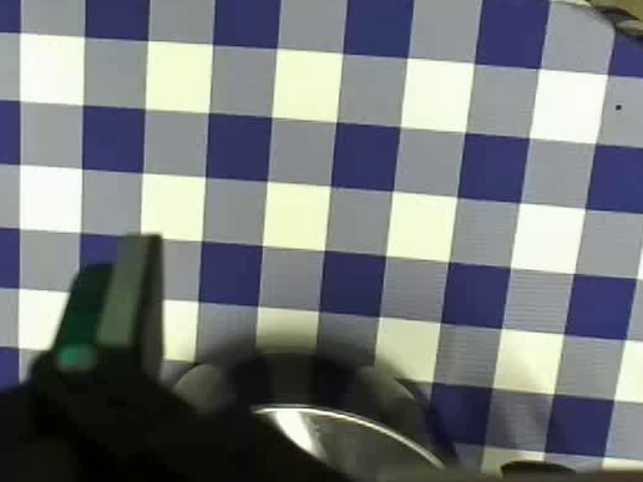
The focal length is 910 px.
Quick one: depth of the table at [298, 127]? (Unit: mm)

579 mm

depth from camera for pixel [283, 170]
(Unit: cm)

58.8 cm

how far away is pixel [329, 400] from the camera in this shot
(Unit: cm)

53.3 cm

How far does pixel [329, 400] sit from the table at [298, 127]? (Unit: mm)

170 mm

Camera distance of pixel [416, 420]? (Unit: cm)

56.7 cm

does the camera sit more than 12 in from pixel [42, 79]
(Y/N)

Y

